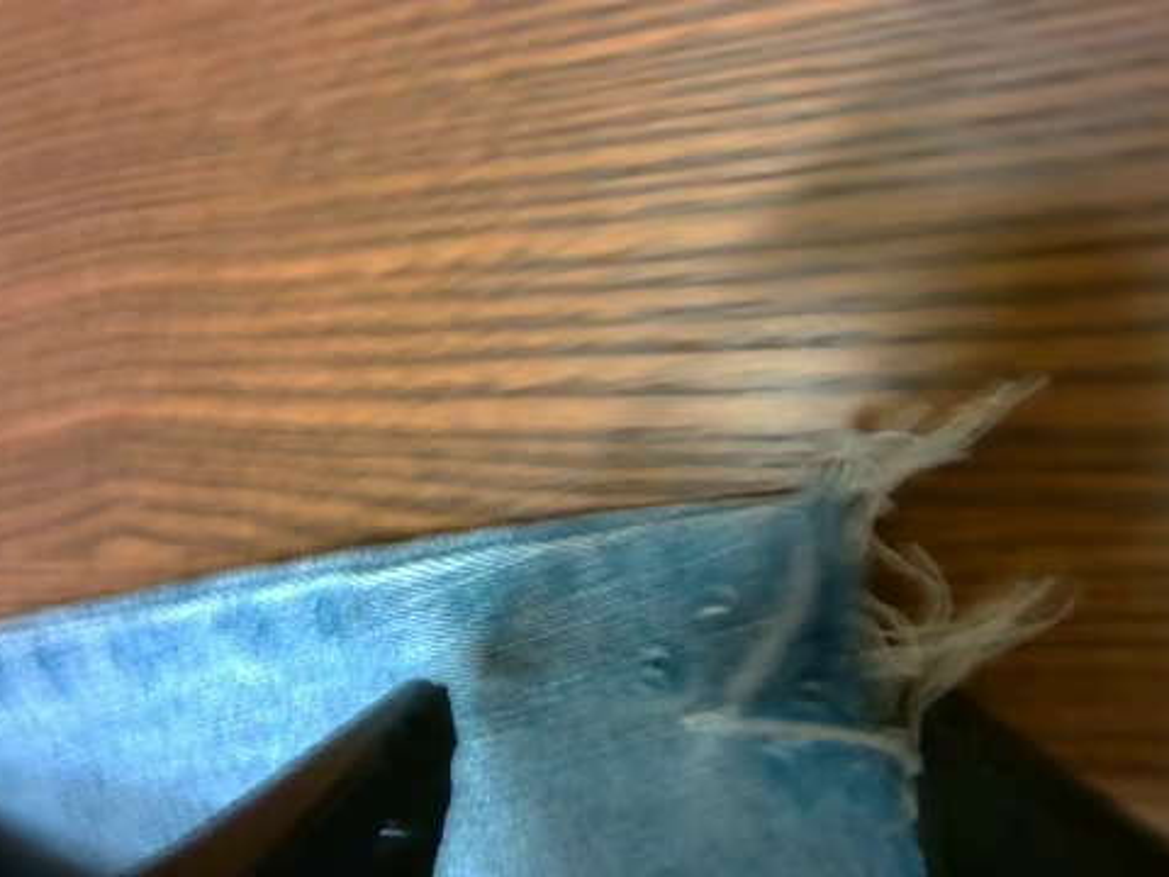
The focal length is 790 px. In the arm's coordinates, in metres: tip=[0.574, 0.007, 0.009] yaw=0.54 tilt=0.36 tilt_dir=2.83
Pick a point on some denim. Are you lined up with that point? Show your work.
Denim: at (631, 637)
Spot straight below the gripper: (695, 685)
Gap right in the picture ~ -0.009 m
Gap up in the picture ~ 0.006 m
Picture right, in the arm's axes = (cos(yaw), sin(yaw)) = (cos(0.54), sin(0.54)) = (0.858, 0.514)
Picture up, in the arm's axes = (-sin(yaw), cos(yaw)) = (-0.514, 0.858)
Move = gap right * picture right + gap up * picture up = -0.009 * (0.858, 0.514) + 0.006 * (-0.514, 0.858) = (-0.011, 0.001) m
Goal = tip + move = (0.574, 0.007) + (-0.011, 0.001) = (0.563, 0.008) m
Length of the move = sqrt((-0.011)**2 + 0.001**2) = 0.011 m
Lined up (within 0.02 m)? 0.011 < 0.02, so yes
